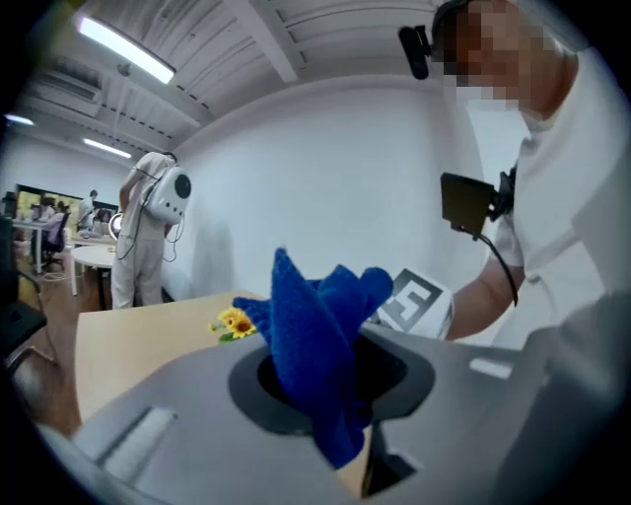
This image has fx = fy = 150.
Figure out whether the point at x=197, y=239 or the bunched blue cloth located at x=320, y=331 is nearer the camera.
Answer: the bunched blue cloth located at x=320, y=331
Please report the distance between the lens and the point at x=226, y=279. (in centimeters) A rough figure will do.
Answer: 110 centimetres
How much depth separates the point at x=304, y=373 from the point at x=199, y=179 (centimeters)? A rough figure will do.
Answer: 128 centimetres
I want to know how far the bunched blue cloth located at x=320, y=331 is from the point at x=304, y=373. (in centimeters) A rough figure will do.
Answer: 3 centimetres
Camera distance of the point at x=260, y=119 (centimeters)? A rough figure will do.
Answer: 108 centimetres
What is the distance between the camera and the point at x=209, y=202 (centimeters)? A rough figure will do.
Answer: 123 centimetres
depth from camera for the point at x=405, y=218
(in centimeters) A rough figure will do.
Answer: 70 centimetres
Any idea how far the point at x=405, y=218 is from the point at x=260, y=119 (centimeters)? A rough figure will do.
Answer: 150 centimetres
